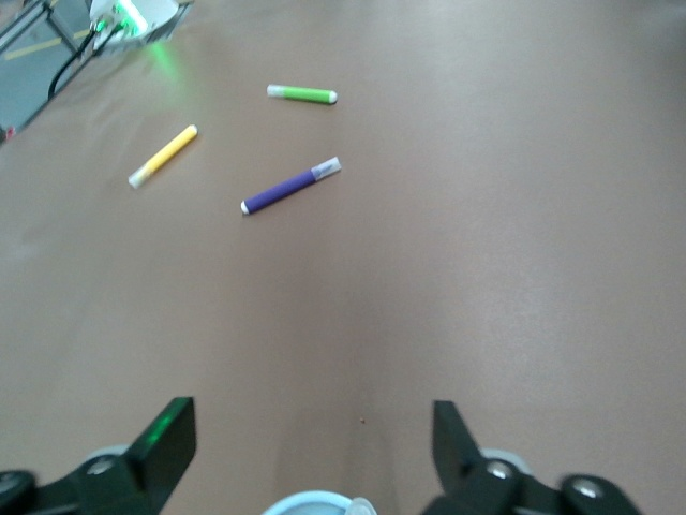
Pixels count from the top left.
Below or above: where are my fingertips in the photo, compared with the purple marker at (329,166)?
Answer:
Below.
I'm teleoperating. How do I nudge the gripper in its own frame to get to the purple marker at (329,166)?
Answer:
0.5 centimeters to the left, 13.2 centimeters up and 36.3 centimeters forward.
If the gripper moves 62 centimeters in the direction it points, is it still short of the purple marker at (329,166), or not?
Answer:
No.
